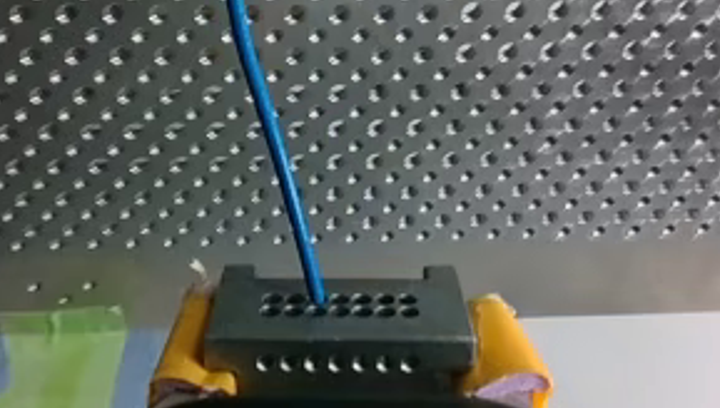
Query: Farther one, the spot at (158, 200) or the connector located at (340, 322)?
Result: the spot at (158, 200)
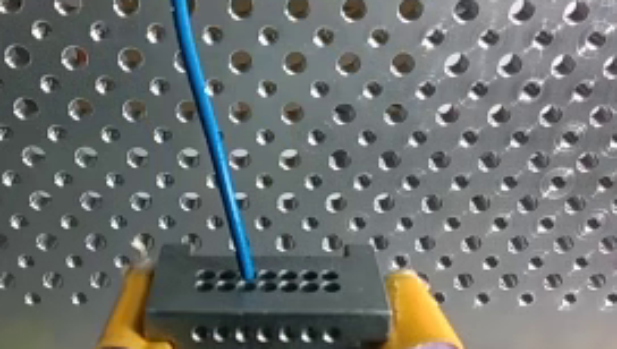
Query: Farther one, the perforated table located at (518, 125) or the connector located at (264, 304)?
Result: the perforated table
